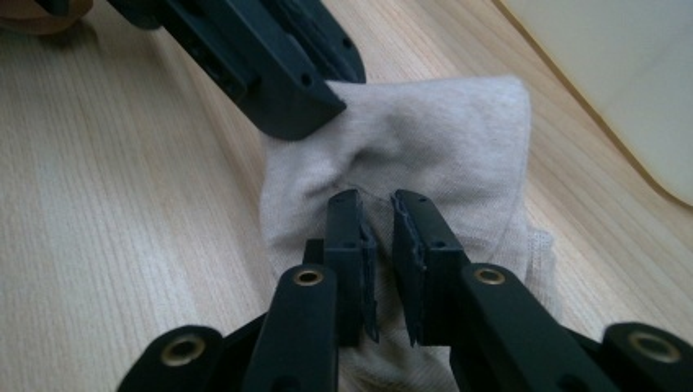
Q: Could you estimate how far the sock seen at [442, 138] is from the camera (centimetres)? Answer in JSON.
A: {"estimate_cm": 8.5}
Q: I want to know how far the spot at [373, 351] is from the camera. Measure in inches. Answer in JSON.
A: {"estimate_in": 3.5}
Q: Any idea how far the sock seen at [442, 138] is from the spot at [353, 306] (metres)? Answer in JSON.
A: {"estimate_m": 0.045}
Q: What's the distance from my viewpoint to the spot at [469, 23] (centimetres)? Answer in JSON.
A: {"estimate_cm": 17.0}
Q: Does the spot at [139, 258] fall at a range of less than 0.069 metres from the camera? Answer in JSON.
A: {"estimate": false}
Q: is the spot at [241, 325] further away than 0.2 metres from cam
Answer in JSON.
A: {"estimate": false}
